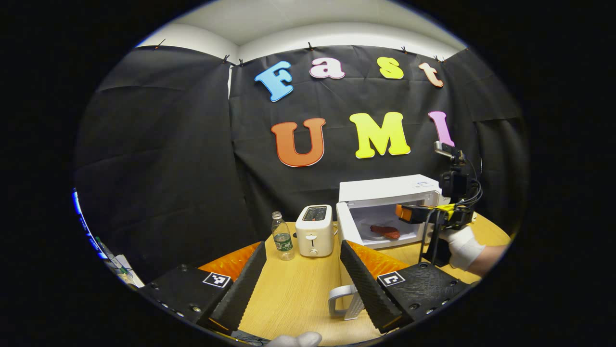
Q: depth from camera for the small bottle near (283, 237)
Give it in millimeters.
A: 452 millimeters
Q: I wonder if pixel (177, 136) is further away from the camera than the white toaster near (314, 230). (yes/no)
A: yes
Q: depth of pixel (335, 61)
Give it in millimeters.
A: 732 millimeters
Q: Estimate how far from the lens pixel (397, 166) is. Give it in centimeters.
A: 76.3 centimeters
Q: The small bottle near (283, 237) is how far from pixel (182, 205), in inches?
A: 20.8 inches
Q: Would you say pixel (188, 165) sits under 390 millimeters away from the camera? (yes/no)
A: no
